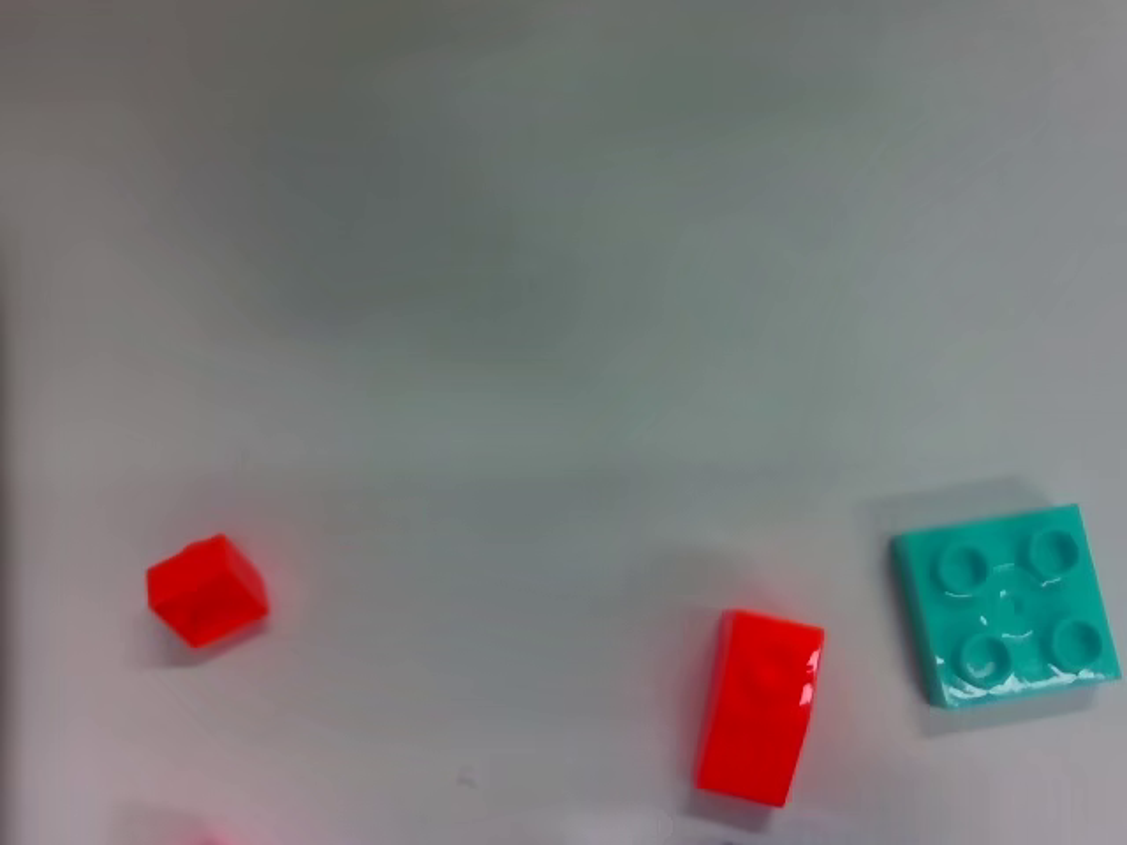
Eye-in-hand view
**What distance is the smaller red block at (205, 588) from the camera at?
[A] 4.9 inches
[B] 3.2 inches
[C] 7.6 inches**
[C]

**Looking at the red brick at (759, 706), how wide is it in inches?**
0.7 inches.

**The teal plate at (1008, 602) is how far from the camera?
[A] 5.3 inches
[B] 3.8 inches
[C] 2.7 inches
[D] 7.5 inches**
[D]

